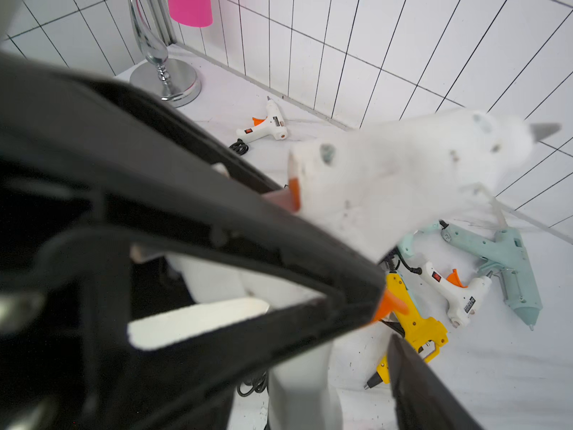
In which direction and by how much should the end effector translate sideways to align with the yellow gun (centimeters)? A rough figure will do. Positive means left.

-15

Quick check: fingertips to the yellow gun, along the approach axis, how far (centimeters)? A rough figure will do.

17

